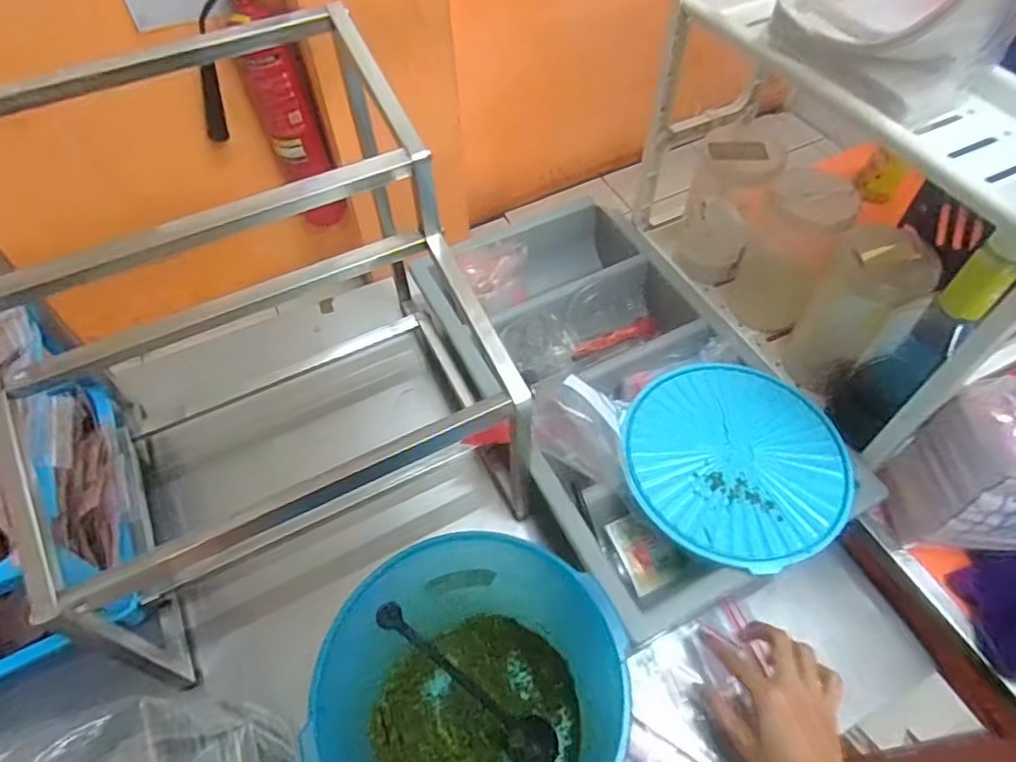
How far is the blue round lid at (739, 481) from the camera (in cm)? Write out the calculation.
Opposite edges: (622, 468), (855, 469)
Physical size ≈ 22.1 cm
Apparent size = √((855 - 622)² + (469 - 468)²) = 233 px
Focal length ≈ 630 px
Distance from the camera = focal length × physical size / apparent size = 630 × 22.1 / 233 = 59.8 cm
